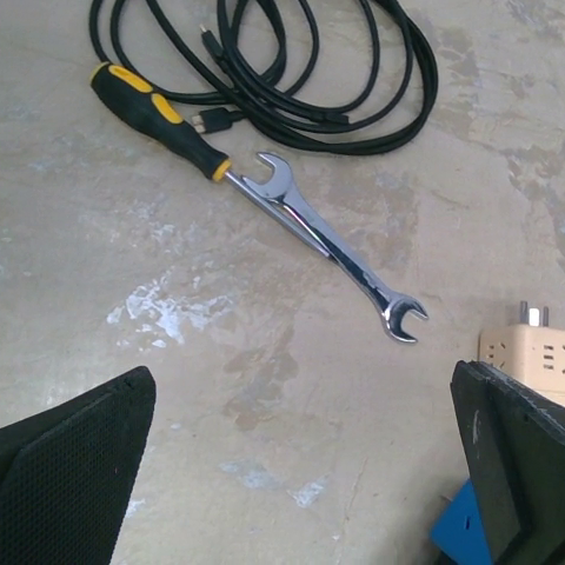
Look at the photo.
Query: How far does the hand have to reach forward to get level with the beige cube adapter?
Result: 10.6 cm.
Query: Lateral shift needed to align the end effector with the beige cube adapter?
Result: 13.8 cm to the right.
